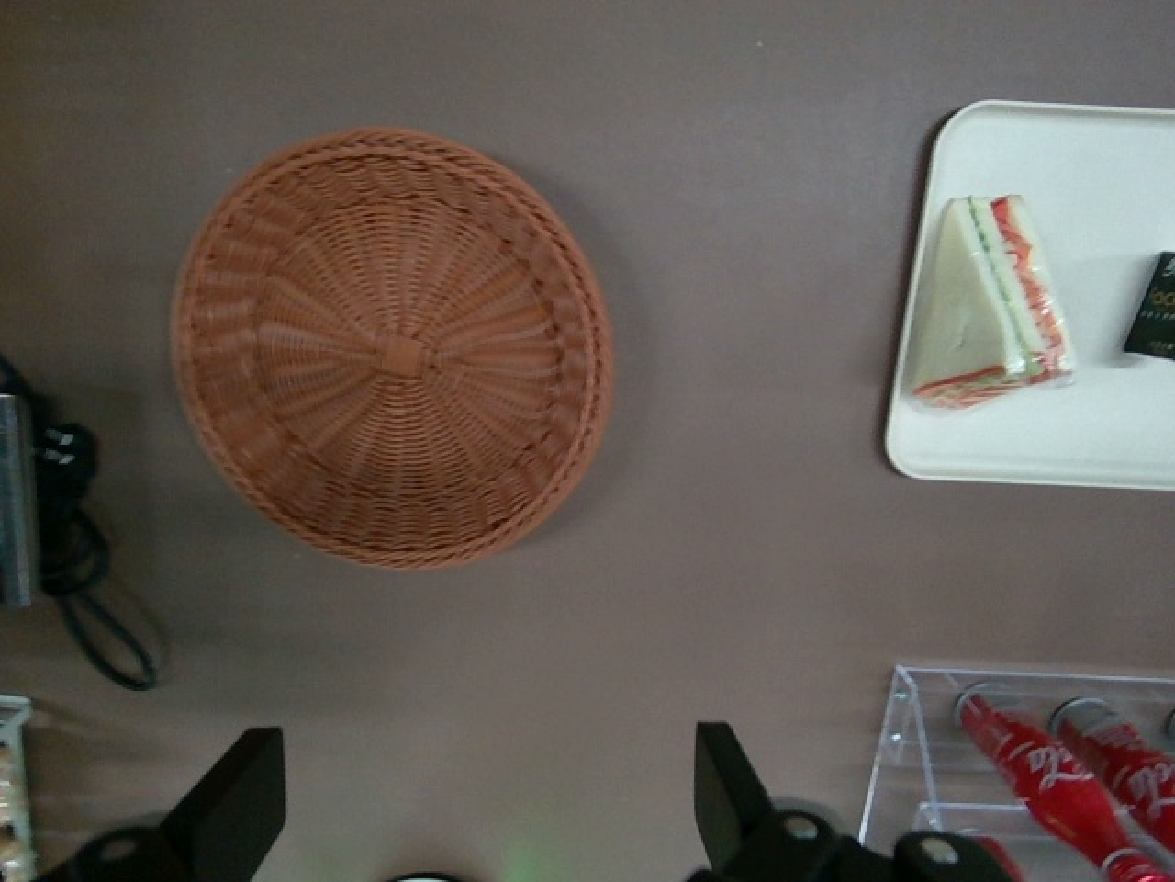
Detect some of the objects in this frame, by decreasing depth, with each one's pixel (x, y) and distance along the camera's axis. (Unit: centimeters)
1. clear plastic bin: [928, 772], 61.0 cm
2. red Coca-Cola bottle: [1137, 774], 52.5 cm
3. round wicker basket: [390, 344], 51.2 cm
4. red Coca-Cola bottle: [1043, 774], 50.2 cm
5. white rectangular tray: [1098, 182], 49.2 cm
6. wrapped sandwich: [988, 326], 45.3 cm

